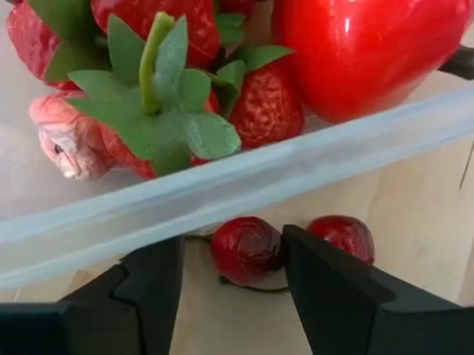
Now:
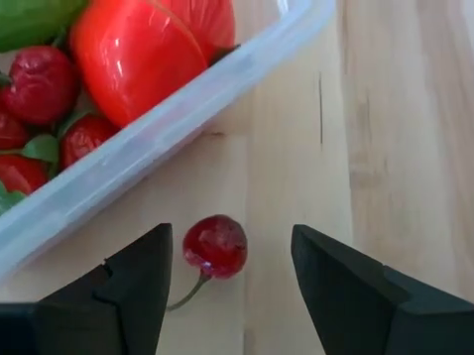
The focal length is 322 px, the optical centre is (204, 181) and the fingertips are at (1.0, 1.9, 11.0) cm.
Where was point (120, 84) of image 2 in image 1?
[342, 44]
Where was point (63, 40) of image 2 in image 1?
out of view
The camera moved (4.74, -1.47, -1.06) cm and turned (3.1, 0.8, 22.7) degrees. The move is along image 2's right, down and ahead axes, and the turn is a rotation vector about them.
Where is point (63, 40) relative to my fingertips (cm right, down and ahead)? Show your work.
In image 1: out of view, so can't triangulate
Depth by eye ≈ 10.7 cm
Right of the camera = (x - centre x) × depth / focal length = (63 - 204) × 10.7 / 322 = -4.7 cm
Down from the camera = (y - centre y) × depth / focal length = (40 - 181) × 10.7 / 322 = -4.7 cm
Offset = (right, down, depth) - fingertips = (-4.7, -4.7, 10.7) - (1.0, 1.9, 11.0) = (-5.7, -6.6, -0.3) cm
If I closed now, would that point be between the fingertips? no
